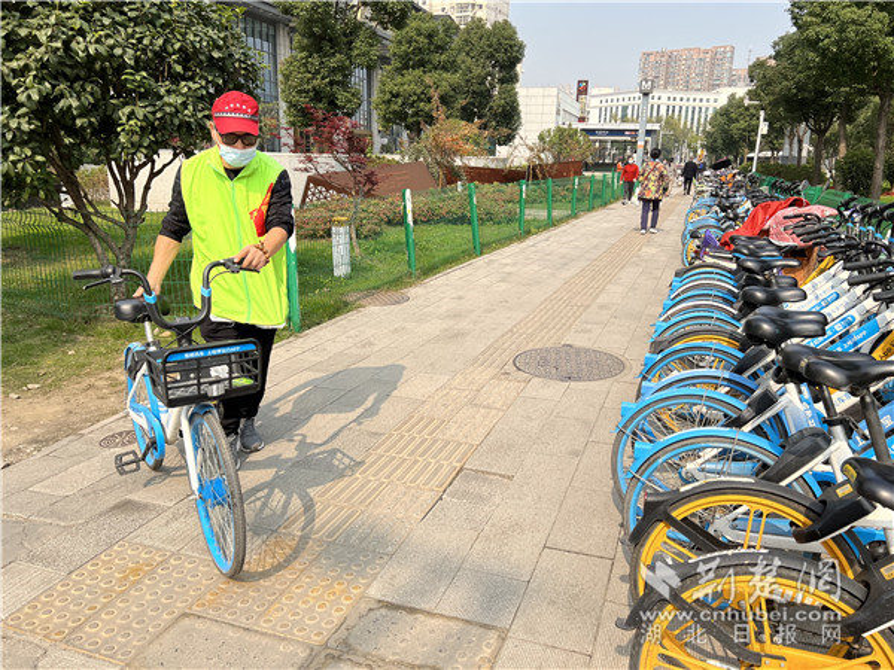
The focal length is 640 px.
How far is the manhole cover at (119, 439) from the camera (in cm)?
427.0
